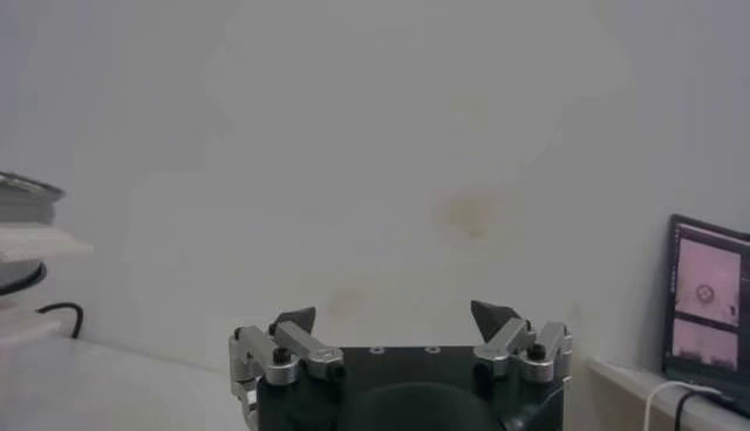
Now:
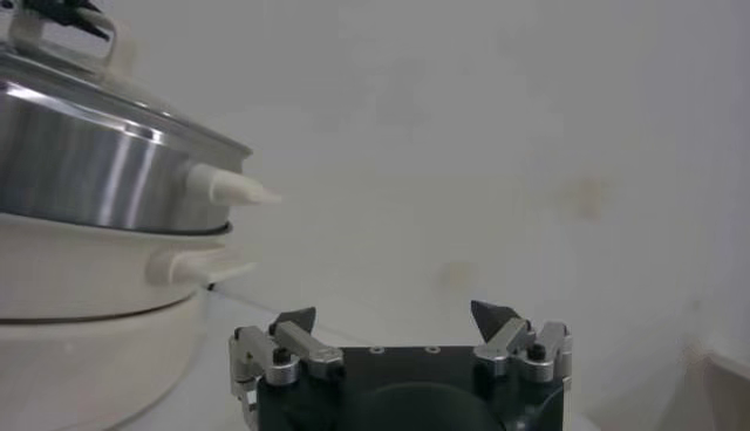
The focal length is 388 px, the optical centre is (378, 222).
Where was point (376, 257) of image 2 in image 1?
[262, 288]
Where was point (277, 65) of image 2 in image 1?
[146, 89]
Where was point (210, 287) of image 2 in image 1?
[74, 334]
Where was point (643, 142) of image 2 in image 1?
[518, 160]
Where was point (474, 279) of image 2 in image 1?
[363, 304]
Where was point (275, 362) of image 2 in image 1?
on the gripper
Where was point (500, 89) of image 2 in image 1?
[380, 111]
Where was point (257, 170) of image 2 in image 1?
[128, 202]
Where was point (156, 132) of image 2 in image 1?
out of view
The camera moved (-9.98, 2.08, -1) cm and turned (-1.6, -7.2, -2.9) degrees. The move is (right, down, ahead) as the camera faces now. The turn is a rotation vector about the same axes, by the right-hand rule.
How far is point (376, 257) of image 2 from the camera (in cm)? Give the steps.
In image 1: (262, 288)
Lens distortion: small
Corrected for the turn = (262, 288) rotated by (1.6, 7.2, 2.9) degrees = (311, 271)
Shift in x = 311 − 376 = -65 px
Pixels from centre = 311 − 378 = -67 px
Depth = (focal length × move right − pixels from centre × move ahead) / shift = (388 × (-9.98) − (-67) × (-1)) / (-65) = (-3872.24 − 67) / (-65) = -3939.24 / (-65) = 60.6 cm
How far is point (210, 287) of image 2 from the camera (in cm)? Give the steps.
In image 1: (74, 334)
Lens distortion: small
Corrected for the turn = (74, 334) rotated by (1.6, 7.2, 2.9) degrees = (143, 301)
Shift in x = 143 − 210 = -67 px
Pixels from centre = 143 − 378 = -235 px
Depth = (focal length × move right − pixels from centre × move ahead) / shift = (388 × (-9.98) − (-235) × (-1)) / (-67) = (-3872.24 − 235) / (-67) = -4107.24 / (-67) = 61.3 cm
